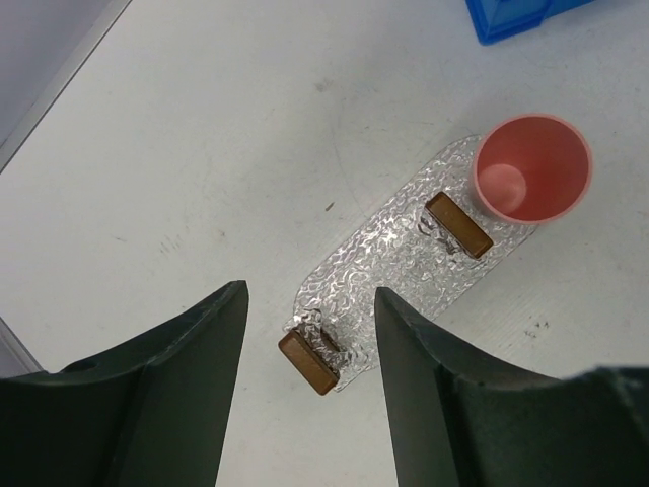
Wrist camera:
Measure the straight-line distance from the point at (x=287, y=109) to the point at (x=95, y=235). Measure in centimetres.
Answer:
27.7 cm
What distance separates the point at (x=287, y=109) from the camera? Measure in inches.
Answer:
16.9 in
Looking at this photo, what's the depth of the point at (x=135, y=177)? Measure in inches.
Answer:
18.5 in
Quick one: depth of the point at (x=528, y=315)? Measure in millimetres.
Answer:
376 mm
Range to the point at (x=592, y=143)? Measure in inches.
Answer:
14.4 in
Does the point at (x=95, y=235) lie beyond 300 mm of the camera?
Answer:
yep
